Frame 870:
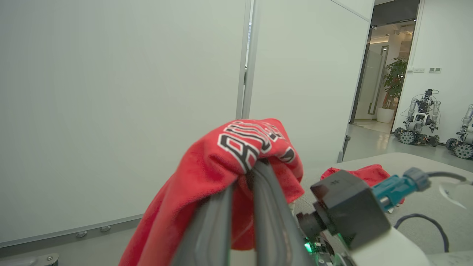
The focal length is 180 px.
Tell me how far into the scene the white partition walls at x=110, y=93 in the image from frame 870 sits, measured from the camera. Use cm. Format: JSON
{"result_cm": 62.1}
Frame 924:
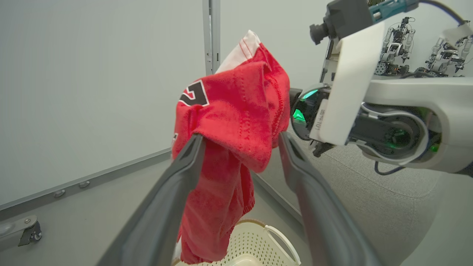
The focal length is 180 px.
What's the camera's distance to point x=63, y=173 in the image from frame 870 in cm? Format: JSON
{"result_cm": 60.2}
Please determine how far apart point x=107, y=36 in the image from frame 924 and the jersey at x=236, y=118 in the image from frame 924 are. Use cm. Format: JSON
{"result_cm": 67.6}
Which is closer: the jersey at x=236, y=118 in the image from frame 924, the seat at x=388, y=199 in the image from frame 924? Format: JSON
{"result": "jersey"}
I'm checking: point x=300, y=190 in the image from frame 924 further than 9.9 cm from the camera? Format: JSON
{"result": false}
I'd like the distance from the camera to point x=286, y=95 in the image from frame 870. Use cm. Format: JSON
{"result_cm": 104.2}
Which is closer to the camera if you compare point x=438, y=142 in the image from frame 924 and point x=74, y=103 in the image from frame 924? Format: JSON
{"result": "point x=438, y=142 in the image from frame 924"}
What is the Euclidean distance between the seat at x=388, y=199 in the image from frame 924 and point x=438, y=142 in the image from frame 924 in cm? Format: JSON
{"result_cm": 33.0}
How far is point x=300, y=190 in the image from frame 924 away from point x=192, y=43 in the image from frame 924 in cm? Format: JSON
{"result_cm": 79.2}
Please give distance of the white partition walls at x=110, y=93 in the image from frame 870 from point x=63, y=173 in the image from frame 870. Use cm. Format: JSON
{"result_cm": 32.5}
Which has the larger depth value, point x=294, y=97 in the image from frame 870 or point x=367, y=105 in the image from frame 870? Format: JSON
{"result": "point x=367, y=105 in the image from frame 870"}
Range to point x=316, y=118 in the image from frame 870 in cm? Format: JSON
{"result_cm": 121.9}
